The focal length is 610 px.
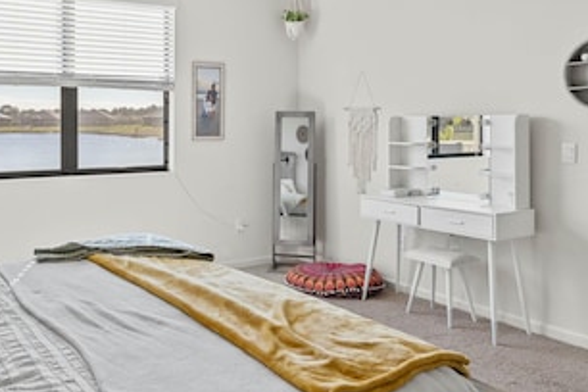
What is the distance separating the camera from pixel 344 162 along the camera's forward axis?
212 inches

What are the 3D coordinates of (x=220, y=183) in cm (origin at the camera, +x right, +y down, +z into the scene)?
(-66, -12, 531)

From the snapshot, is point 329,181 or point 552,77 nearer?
point 552,77

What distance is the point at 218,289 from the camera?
7.39 ft

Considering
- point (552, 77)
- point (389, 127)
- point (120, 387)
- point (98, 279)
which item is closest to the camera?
point (120, 387)

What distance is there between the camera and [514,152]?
400 centimetres

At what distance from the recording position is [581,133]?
12.7ft

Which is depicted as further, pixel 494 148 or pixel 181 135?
pixel 181 135

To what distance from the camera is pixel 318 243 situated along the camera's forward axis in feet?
18.7

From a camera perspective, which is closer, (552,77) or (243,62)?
(552,77)

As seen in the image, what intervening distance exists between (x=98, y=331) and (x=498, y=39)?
3348 millimetres

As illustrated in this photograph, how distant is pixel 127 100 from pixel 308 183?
1717 mm

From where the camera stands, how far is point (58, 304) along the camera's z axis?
2125mm

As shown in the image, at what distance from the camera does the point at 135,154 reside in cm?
492

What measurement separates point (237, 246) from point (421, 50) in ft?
7.38

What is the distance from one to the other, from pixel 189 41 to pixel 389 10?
5.32 ft

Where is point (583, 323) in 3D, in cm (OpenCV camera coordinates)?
(163, 71, 400)

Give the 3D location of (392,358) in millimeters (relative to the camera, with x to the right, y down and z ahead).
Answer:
(246, 420, 1744)

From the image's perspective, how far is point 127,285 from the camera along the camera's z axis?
2.39 metres

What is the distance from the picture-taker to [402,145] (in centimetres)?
475

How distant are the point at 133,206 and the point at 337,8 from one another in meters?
2.43

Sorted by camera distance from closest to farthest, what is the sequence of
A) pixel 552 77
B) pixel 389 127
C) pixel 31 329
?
pixel 31 329 → pixel 552 77 → pixel 389 127

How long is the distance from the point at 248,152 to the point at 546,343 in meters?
2.65
